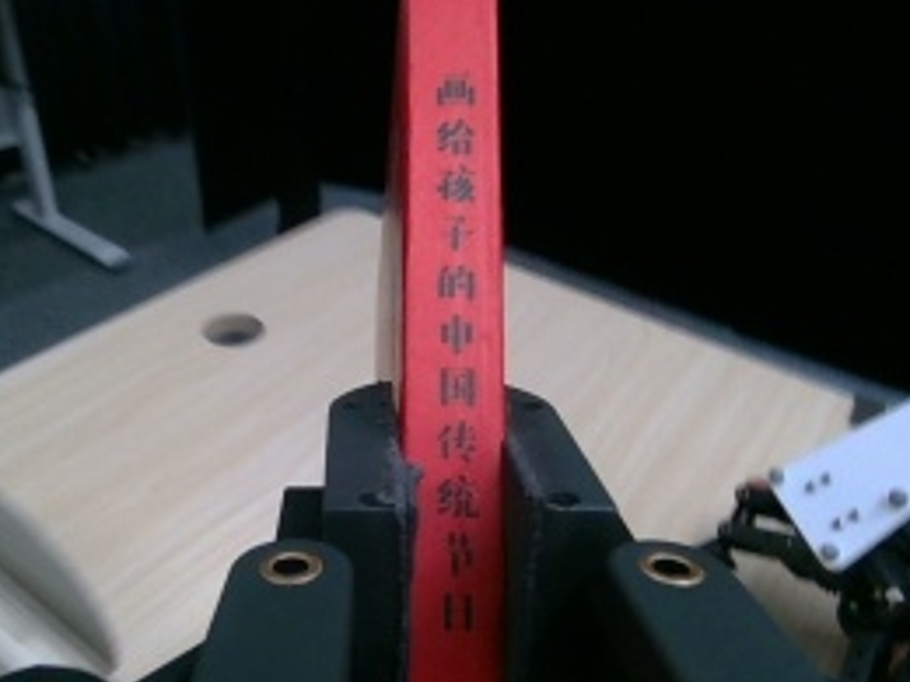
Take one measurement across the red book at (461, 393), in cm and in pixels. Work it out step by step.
Physical span ~ 1.3 cm
Edges: (398, 395), (503, 393)
Apparent span = sqrt((503 - 398)**2 + (395 - 393)**2) = 105 px
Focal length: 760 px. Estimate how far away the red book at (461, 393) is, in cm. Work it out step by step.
Depth = focal length * physical span / apparent span = 760 * 1.3 / 105 = 9.4 cm
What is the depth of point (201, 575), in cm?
42.5
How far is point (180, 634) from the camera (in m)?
0.39
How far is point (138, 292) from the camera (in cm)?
193.4
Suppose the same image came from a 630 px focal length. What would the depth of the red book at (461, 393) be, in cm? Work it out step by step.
Depth = focal length * physical span / apparent span = 630 * 1.3 / 105 = 7.8 cm
